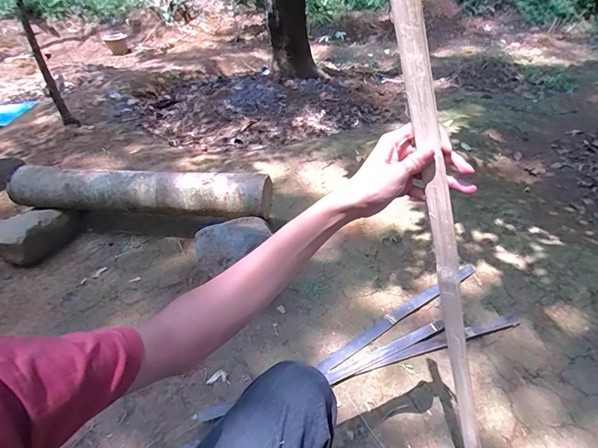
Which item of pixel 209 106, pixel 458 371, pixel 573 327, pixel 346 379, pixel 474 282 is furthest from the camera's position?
pixel 209 106

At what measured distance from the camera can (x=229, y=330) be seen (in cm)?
41.1

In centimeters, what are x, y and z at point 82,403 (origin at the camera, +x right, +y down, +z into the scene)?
(-17.3, 14.4, 30.1)

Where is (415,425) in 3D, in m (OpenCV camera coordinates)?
(0.264, 0.457, 0.845)

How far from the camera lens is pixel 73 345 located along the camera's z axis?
0.305 m

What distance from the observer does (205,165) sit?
2027mm

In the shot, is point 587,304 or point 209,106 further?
point 209,106

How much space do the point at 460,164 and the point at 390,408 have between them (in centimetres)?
69.1

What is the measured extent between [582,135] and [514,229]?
4.243 ft

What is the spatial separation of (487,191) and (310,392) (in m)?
1.452

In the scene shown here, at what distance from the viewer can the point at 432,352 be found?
3.263ft

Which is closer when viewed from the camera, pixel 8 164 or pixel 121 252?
pixel 121 252

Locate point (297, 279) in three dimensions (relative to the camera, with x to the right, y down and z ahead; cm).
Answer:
(-0.5, 18.4, 124.3)

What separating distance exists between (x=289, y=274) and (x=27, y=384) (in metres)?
0.243

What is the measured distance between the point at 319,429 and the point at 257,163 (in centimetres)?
164.4

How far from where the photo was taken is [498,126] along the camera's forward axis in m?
2.294

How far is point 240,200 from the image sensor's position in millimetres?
1305

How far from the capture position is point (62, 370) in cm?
29.1

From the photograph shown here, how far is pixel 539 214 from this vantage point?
4.909ft

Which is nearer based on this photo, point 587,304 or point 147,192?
point 587,304

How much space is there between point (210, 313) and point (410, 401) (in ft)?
2.291

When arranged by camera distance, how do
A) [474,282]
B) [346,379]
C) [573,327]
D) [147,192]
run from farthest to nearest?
[147,192]
[474,282]
[573,327]
[346,379]

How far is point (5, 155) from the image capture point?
2335mm
